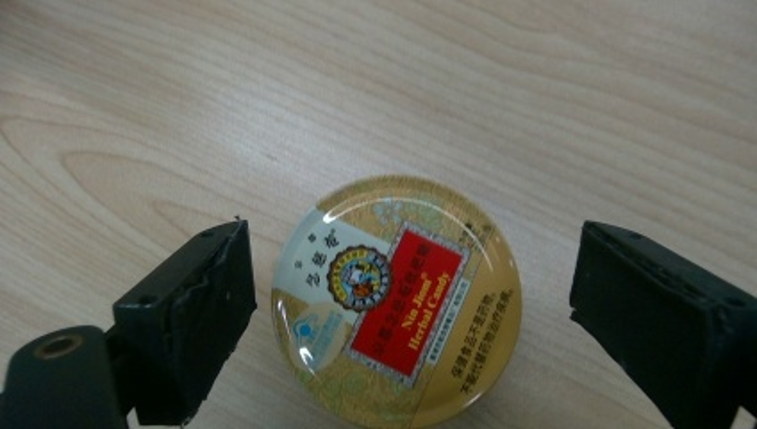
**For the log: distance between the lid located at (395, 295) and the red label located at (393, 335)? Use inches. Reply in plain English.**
The Euclidean distance from the lid located at (395, 295) to the red label located at (393, 335) measures 0.4 inches.

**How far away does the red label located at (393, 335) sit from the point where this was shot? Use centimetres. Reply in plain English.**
The distance between the lens and the red label located at (393, 335) is 10.3 centimetres.

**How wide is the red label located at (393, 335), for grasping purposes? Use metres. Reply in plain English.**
From the image, the width of the red label located at (393, 335) is estimated at 0.014 metres.

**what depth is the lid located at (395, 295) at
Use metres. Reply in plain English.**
In this image, the depth of the lid located at (395, 295) is roughly 0.105 metres.

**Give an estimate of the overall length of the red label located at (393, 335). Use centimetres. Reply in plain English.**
Taking its longest dimension, the red label located at (393, 335) measures about 3.5 centimetres.

